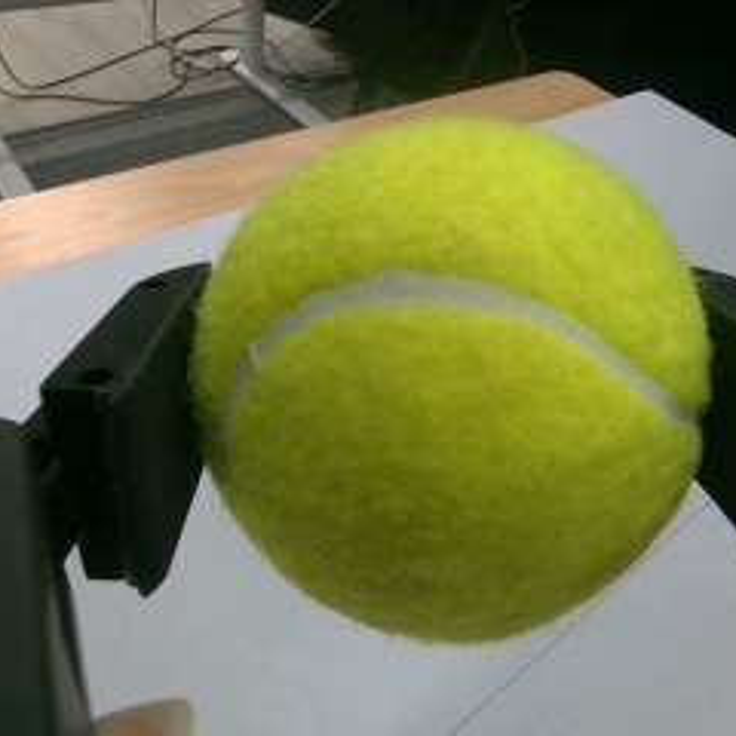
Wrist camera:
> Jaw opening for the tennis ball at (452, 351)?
~5cm.
